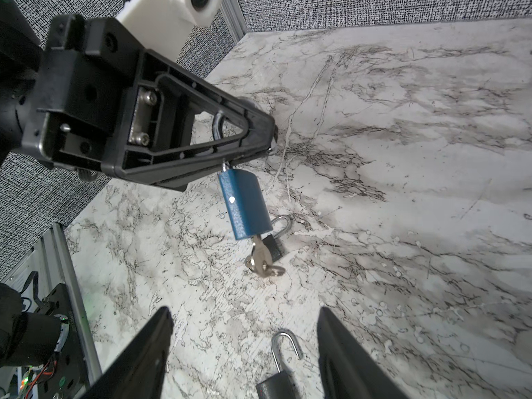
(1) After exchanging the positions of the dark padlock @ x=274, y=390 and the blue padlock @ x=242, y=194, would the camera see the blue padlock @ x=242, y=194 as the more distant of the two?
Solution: Yes.
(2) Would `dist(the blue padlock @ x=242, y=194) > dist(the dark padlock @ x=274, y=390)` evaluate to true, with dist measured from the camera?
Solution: No.
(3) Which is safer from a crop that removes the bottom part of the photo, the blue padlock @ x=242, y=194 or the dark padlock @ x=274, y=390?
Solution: The blue padlock.
